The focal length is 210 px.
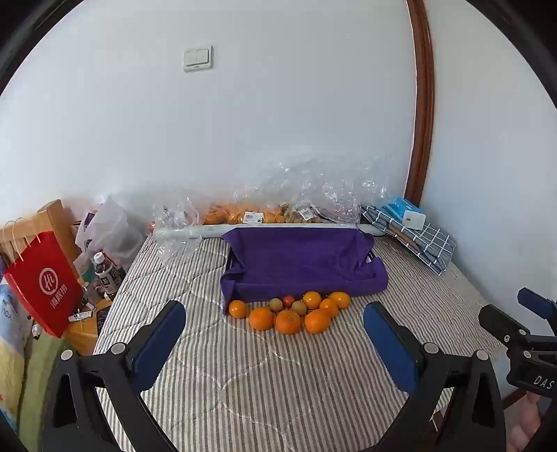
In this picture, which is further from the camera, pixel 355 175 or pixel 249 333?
pixel 355 175

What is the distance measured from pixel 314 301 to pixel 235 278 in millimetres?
160

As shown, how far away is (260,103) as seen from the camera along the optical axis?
21.14 inches

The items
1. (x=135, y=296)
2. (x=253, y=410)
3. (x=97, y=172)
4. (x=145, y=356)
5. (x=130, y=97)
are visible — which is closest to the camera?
(x=145, y=356)

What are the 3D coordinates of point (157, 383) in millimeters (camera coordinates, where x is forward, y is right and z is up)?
(227, -172, -210)

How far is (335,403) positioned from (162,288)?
38.2 cm

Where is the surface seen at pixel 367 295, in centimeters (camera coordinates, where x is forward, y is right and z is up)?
(40.0, 19.0, -11.1)

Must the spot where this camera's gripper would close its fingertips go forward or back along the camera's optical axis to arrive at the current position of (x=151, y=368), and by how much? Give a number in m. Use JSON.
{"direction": "back", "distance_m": 0.064}

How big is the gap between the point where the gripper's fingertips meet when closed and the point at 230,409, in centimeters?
21.3

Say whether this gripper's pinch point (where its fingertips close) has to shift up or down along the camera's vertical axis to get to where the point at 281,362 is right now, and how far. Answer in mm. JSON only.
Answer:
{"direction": "down", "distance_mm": 146}

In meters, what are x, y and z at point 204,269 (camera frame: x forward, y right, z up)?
(0.454, -0.157, -0.065)

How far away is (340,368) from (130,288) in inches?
17.43

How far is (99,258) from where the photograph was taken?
1.348 ft

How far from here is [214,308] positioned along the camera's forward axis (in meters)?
0.37

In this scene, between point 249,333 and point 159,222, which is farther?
point 159,222

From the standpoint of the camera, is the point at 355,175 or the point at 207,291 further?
the point at 355,175

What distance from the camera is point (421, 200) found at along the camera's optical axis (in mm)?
712

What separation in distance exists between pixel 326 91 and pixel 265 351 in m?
0.70

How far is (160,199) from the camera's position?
63.8 cm

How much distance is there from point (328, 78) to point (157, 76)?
52.6cm

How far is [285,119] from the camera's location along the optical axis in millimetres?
572

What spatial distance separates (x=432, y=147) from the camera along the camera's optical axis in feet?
1.93

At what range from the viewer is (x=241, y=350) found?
294 millimetres

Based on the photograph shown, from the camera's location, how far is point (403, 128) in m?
0.62

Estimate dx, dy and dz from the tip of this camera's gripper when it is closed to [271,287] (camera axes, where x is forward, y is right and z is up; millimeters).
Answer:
(243, -6, -49)

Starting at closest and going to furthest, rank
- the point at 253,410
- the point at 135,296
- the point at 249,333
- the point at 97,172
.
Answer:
the point at 253,410, the point at 249,333, the point at 135,296, the point at 97,172

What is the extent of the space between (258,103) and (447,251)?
0.72 metres
